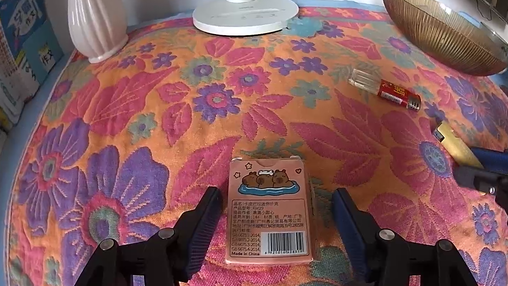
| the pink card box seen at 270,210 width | 49 mm |
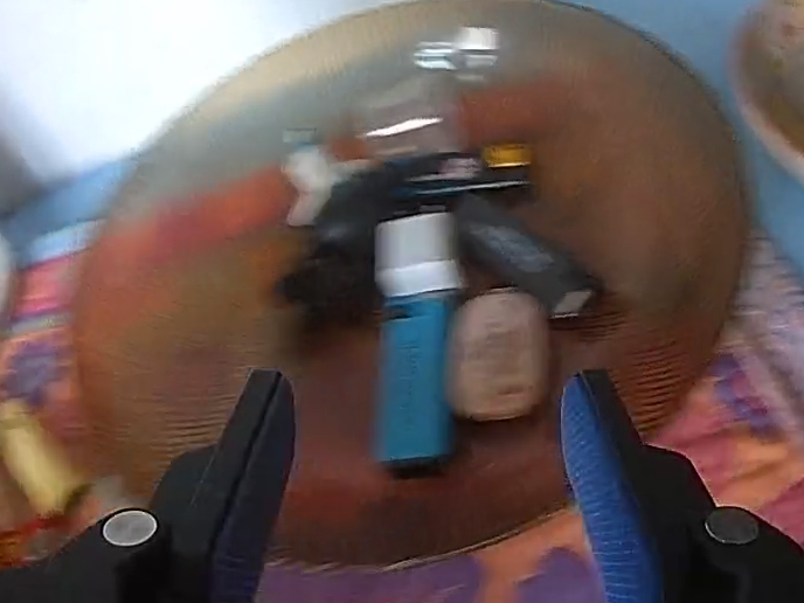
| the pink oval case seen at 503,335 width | 40 mm |
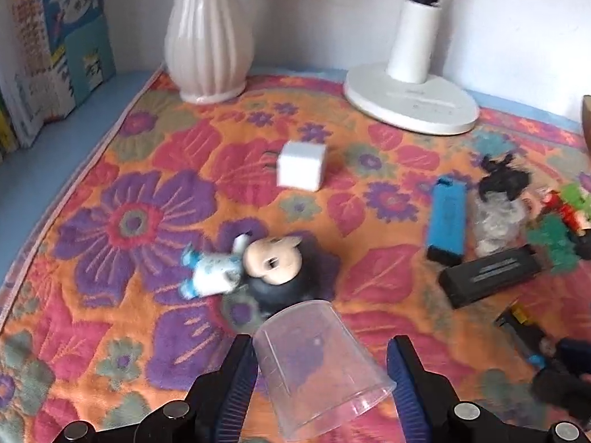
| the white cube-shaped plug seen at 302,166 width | 33 mm |
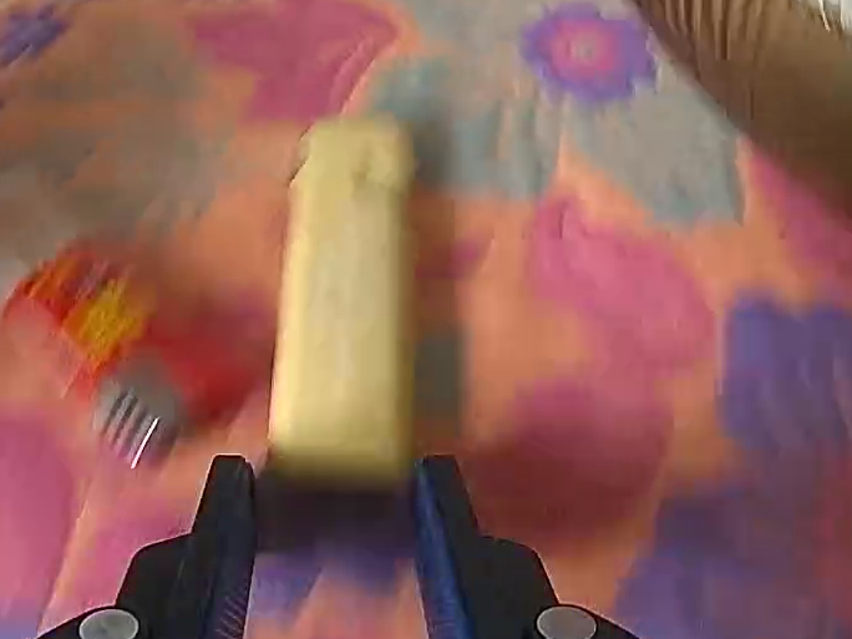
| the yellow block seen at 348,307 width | 24 mm |
